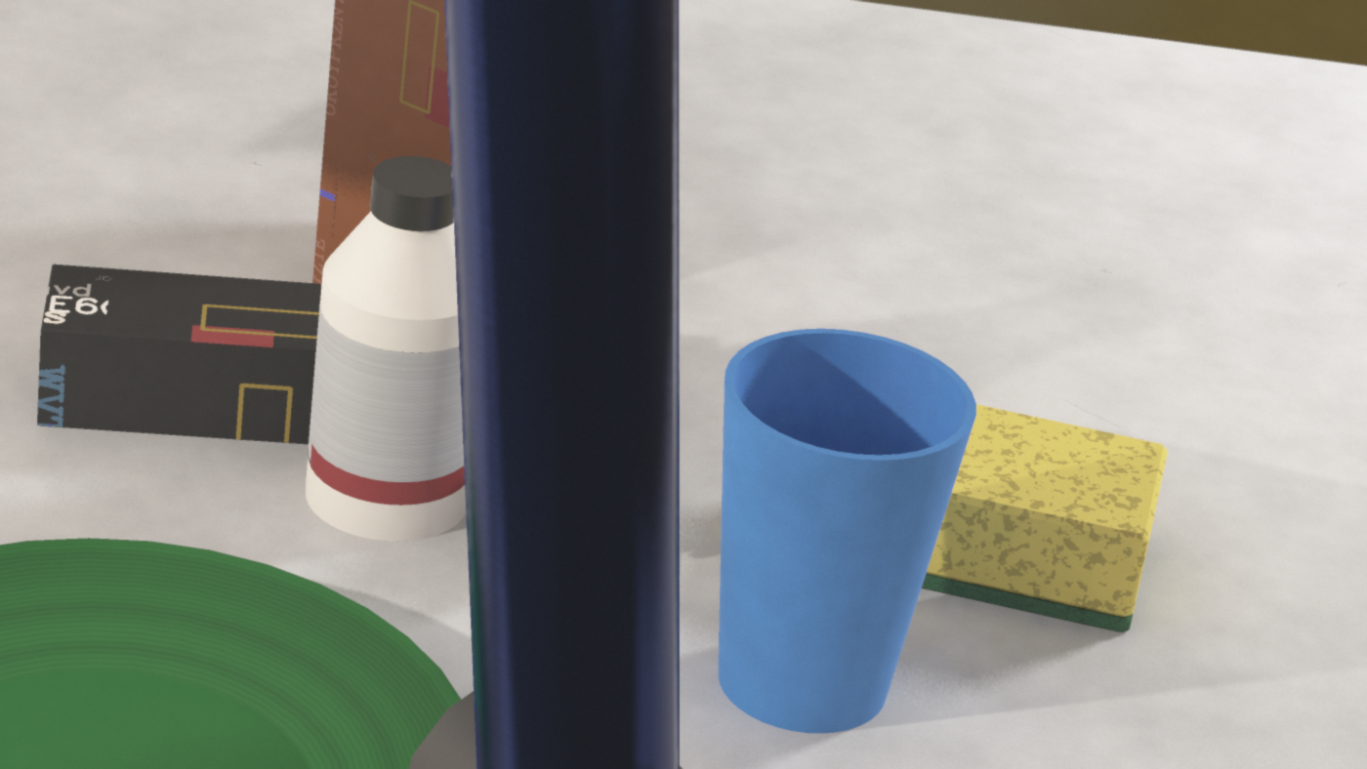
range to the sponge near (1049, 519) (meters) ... 1.28
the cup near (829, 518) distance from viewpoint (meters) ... 1.16
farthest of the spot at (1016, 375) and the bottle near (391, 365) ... spot at (1016, 375)
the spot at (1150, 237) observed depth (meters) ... 1.56
